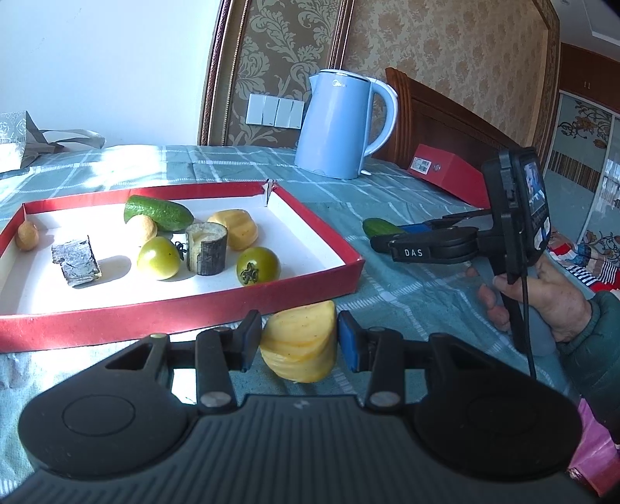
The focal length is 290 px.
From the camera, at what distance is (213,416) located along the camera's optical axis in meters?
0.053

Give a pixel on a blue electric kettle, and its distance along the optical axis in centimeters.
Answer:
(337, 124), 56.0 centimeters

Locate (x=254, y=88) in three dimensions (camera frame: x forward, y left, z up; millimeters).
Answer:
(720, 131, 440)

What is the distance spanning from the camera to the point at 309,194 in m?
0.470

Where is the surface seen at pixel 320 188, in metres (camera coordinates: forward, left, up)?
(0.514, -0.036, 0.104)

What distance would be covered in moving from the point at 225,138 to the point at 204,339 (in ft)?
2.509

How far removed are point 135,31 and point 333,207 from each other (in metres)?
0.709

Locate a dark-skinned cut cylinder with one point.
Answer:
(205, 247)

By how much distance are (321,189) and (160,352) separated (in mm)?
456

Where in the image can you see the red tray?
[174, 313]

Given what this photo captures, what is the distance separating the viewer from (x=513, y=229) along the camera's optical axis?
15.6cm

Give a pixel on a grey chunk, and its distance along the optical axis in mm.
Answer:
(76,261), 164 mm

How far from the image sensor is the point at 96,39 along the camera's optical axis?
472 mm

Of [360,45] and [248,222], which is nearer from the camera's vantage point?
[248,222]

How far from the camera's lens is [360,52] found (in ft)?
2.762

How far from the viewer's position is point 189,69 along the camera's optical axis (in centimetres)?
61.5

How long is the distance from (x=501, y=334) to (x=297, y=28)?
2.866 feet

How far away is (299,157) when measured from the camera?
62.3cm

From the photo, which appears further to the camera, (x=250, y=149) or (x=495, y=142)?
(x=495, y=142)

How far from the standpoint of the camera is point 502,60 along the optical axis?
1192 millimetres

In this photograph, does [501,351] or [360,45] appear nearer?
[501,351]
